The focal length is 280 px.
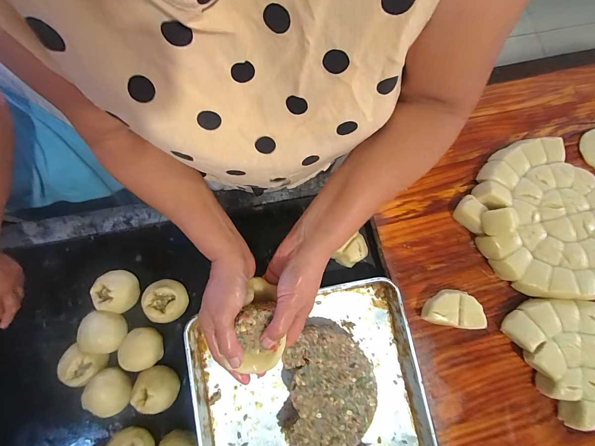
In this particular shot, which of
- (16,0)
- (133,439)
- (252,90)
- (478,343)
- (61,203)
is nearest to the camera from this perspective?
(16,0)

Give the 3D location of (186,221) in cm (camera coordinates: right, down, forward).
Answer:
(-12.5, -0.2, 31.8)

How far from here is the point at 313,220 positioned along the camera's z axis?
0.31 m

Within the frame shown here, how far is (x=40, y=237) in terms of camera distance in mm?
586

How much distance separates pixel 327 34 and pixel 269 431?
627mm

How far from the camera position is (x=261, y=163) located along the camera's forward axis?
0.927 ft

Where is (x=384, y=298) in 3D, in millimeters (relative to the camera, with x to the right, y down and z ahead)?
(175, 152, 571)

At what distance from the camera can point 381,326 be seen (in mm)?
564

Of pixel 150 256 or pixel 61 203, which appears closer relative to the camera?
pixel 150 256

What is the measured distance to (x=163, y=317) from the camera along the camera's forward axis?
515mm

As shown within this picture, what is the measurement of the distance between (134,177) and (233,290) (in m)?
0.17

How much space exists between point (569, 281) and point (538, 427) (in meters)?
0.28

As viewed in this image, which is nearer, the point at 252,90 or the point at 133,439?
the point at 252,90

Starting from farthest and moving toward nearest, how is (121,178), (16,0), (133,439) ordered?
(133,439) → (121,178) → (16,0)

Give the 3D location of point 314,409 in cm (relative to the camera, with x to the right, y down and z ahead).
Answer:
(3.0, 32.5, 49.0)

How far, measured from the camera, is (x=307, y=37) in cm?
19.1

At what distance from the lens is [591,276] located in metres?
0.53

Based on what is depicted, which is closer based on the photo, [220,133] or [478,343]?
[220,133]

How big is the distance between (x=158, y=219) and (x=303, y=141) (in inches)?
17.75

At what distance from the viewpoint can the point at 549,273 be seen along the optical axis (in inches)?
21.07

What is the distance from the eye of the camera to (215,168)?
0.928 ft

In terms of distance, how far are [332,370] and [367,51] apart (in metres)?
0.49

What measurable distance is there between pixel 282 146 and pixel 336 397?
0.45 m
